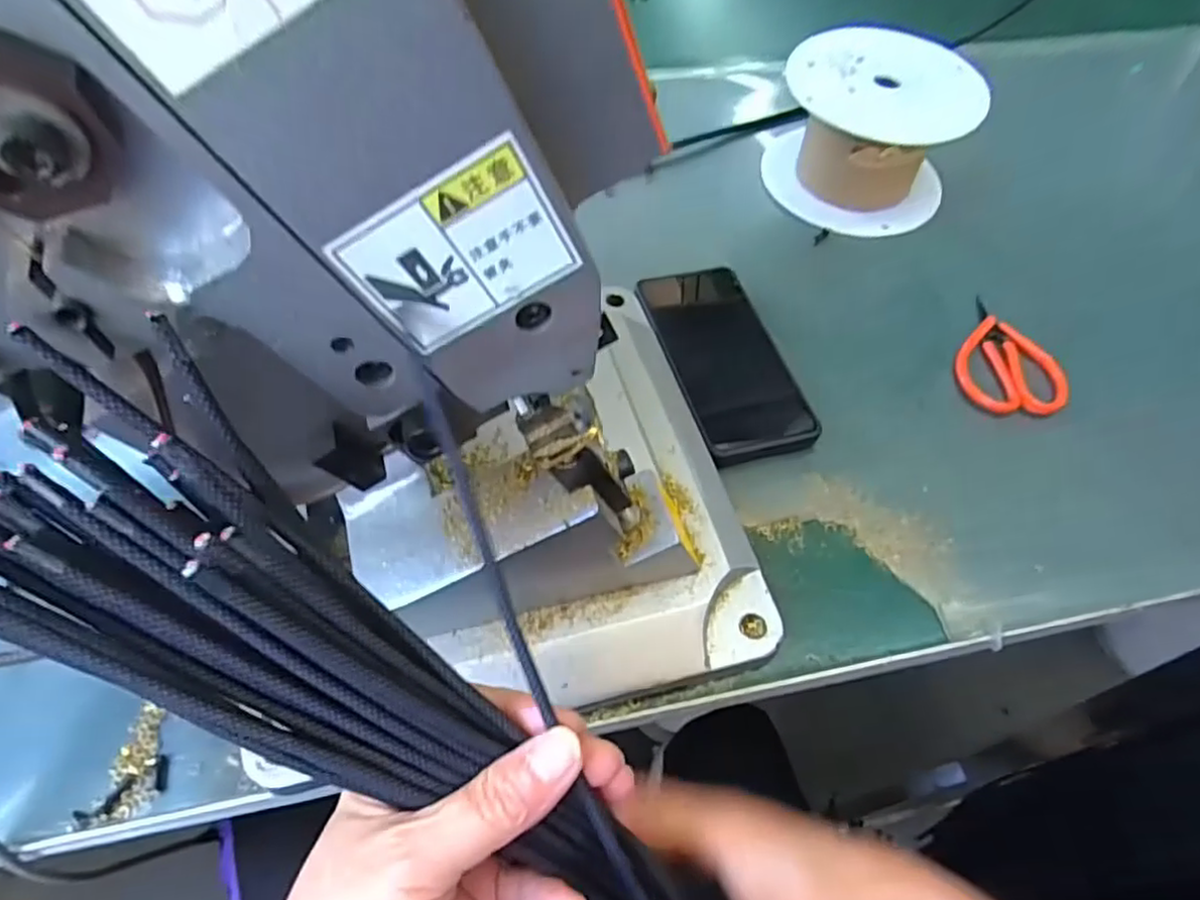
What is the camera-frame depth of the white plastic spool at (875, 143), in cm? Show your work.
Edges: (789, 93), (991, 93)
Physical span across the view ≈ 15.9 cm
Apparent span = 991 - 789 = 202 px
Focal length ≈ 690 px
Distance = focal length · physical span / apparent span = 690 · 15.9 / 202 = 54.3 cm
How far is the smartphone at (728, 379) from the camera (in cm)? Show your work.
Edges: (687, 272), (772, 456)
Physical span across the view ≈ 13.7 cm
Apparent span = √((772 - 687)² + (456 - 272)²) = 203 px
Distance = focal length · physical span / apparent span = 690 · 13.7 / 203 = 46.6 cm
